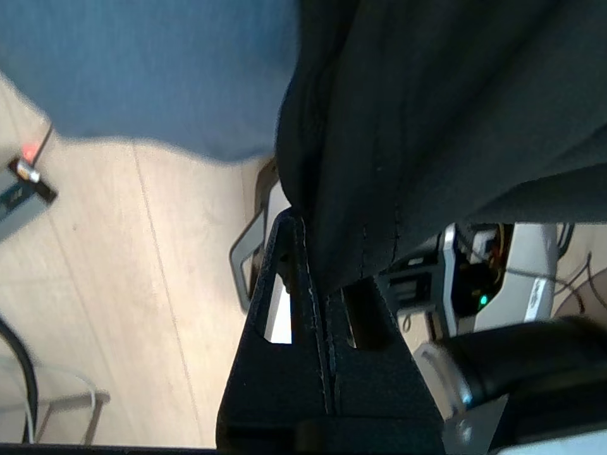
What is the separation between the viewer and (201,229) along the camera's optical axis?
87.0 cm

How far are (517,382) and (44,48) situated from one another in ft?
1.408

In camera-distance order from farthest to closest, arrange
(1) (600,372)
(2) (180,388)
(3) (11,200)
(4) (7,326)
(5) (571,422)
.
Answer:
(2) (180,388), (4) (7,326), (3) (11,200), (1) (600,372), (5) (571,422)

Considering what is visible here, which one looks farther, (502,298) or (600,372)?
(502,298)

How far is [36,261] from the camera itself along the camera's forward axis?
0.847m

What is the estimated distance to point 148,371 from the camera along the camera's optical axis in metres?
1.067

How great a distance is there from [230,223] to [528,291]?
22.90 inches

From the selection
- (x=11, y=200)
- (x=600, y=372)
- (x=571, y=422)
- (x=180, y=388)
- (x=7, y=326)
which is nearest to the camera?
(x=571, y=422)

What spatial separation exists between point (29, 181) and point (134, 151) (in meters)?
0.197

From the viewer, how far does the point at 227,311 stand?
100.1 cm

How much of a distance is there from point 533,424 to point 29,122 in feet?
2.745

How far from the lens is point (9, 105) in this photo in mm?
680

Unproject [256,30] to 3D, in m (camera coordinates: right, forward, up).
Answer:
(-0.020, 0.175, 0.084)

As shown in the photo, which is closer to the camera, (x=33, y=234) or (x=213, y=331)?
(x=33, y=234)

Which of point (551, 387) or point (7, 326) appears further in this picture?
point (7, 326)

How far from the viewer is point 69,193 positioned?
2.558ft

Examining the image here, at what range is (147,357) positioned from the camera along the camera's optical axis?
3.418 feet

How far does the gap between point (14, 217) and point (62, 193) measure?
0.098 meters

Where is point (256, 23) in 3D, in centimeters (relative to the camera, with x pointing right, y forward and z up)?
(-2.0, 17.3, 8.6)

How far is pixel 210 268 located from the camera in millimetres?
925

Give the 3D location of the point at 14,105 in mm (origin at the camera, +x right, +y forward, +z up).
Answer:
(-506, 681, 215)

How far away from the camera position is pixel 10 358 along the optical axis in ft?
3.194

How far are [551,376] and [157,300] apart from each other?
80.6 centimetres
